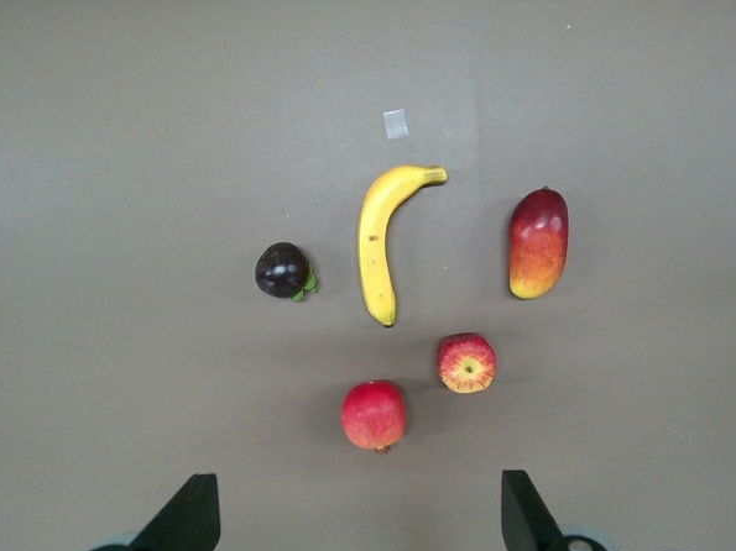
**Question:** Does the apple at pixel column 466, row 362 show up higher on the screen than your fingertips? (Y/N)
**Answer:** Y

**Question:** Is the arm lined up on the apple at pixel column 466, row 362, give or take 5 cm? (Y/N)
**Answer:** N

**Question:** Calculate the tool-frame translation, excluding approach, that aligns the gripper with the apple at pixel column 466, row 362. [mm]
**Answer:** 89 right, 35 down

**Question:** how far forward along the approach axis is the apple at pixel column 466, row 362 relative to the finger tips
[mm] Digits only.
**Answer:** 356

